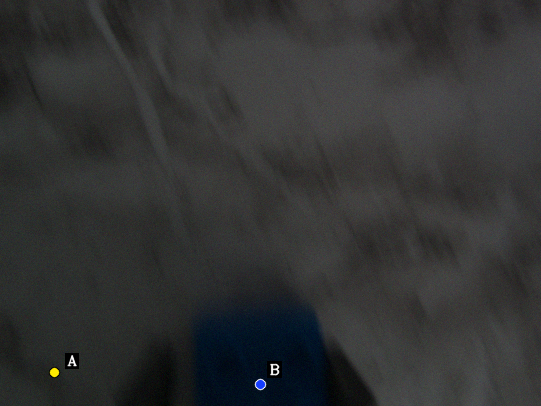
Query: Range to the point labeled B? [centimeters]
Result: Roughly 8.2 cm.
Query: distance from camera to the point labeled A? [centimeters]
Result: Roughly 9.1 cm.
